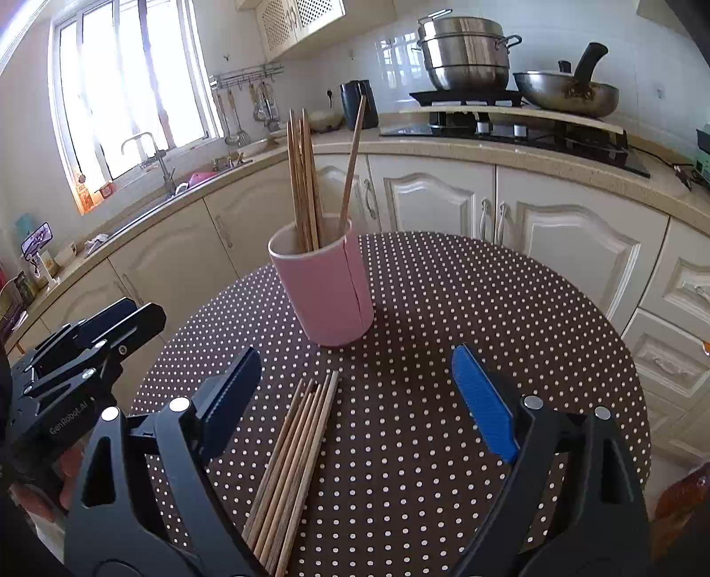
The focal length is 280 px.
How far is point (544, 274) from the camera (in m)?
0.289
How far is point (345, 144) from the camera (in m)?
0.821
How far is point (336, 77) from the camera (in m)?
1.369
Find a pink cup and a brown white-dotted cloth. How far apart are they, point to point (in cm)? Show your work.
Pink cup: at (326, 285), depth ≈ 23.4 cm
Brown white-dotted cloth: at (408, 480), depth ≈ 15.4 cm
Offset across the image ≈ 15.2 cm
Depth offset = 23.4 - 15.4 = 8.0 cm
Distance = √(offset across the image² + depth offset²) = √(15.2² + 8.0²) = 17.2 cm
